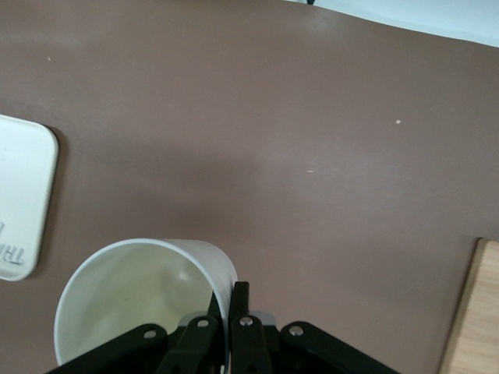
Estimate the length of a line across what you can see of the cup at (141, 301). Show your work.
Actual span ≈ 7.4 cm
Edges: (59, 300), (229, 303)
Span in pixels = √((229 − 59)² + (303 − 300)²) = 170 px
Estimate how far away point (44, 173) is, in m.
0.41
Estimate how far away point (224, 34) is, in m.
0.39
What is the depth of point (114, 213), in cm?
41.0
